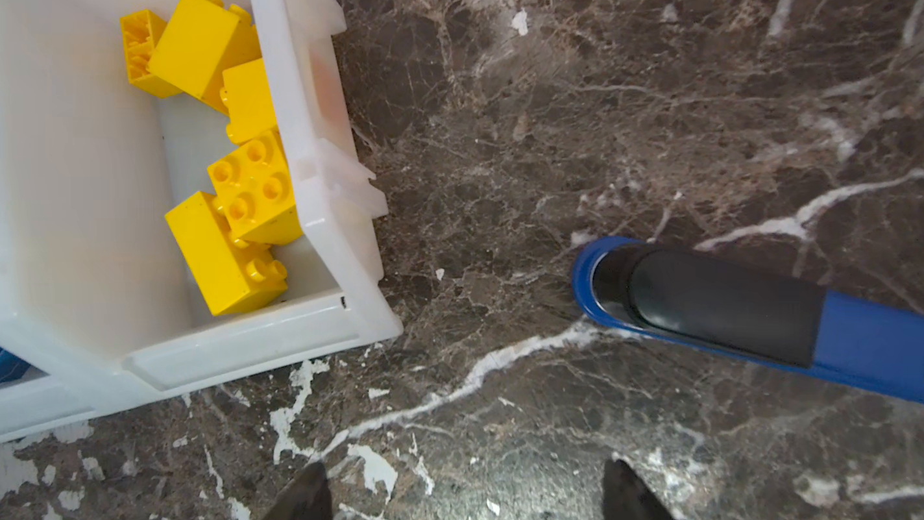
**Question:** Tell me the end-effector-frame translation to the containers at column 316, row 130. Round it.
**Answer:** 5 cm left, then 5 cm up, then 8 cm forward

